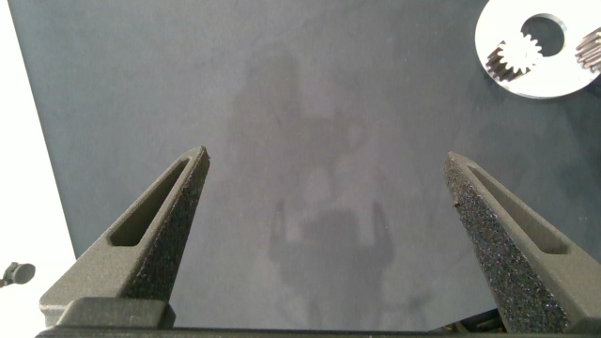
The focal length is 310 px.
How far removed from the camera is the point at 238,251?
34.6 cm

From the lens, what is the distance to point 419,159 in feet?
1.117

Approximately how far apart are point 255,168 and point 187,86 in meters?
0.131

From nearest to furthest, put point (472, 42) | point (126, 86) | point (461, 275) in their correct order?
point (461, 275) < point (472, 42) < point (126, 86)

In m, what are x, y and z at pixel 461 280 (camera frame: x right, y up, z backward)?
(0.173, -0.120, -0.324)

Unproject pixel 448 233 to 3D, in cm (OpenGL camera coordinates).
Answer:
(16.1, -7.1, -33.0)

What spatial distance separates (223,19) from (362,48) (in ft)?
0.572

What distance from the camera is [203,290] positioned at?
34.5 cm

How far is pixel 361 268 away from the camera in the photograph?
334 millimetres

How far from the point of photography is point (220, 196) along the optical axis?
13.91 inches

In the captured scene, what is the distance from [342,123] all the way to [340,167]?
5.1cm

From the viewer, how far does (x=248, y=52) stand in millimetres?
366

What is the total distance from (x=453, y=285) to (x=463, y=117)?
0.607ft

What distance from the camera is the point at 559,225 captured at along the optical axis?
12.73 inches

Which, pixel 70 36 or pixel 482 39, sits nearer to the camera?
pixel 482 39

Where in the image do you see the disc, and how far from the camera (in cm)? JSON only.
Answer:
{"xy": [535, 80], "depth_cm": 33.5}

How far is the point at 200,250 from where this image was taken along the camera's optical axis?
34.9cm

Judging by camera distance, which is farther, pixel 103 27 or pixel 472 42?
pixel 103 27
